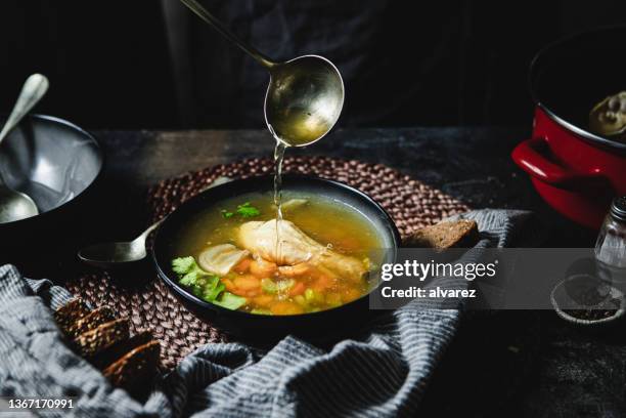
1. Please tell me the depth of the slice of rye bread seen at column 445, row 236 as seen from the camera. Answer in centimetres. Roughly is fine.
Around 84 cm.
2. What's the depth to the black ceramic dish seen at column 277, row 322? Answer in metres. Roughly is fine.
The camera is 0.74 m from the black ceramic dish seen at column 277, row 322.
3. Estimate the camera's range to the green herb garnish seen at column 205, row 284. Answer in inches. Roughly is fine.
That's 31 in.
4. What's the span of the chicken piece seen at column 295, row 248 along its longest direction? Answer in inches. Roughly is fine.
4 in or so.
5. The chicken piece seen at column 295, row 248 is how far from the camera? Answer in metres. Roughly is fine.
0.84 m or so.
